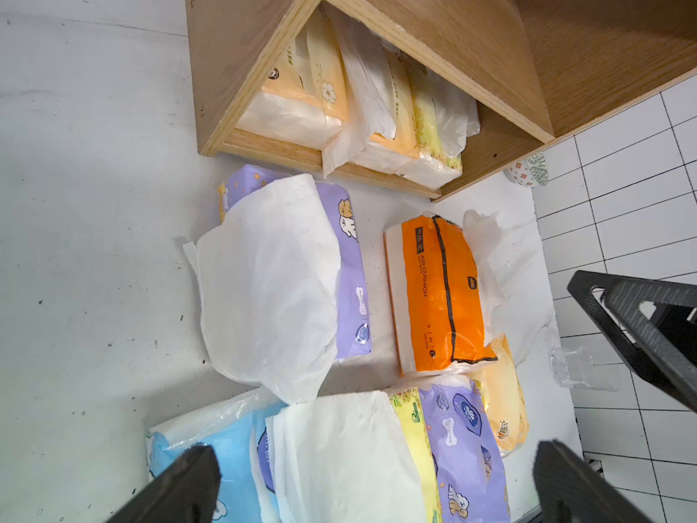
depth of the surface at (478,460) ... 31 cm
front-most of the surface at (360,404), the surface at (624,406) ... The surface at (360,404)
farther of the surface at (334,52) and the surface at (131,251) ... The surface at (334,52)
farther from camera (the surface at (181,208) vs the surface at (0,446)) ... The surface at (181,208)
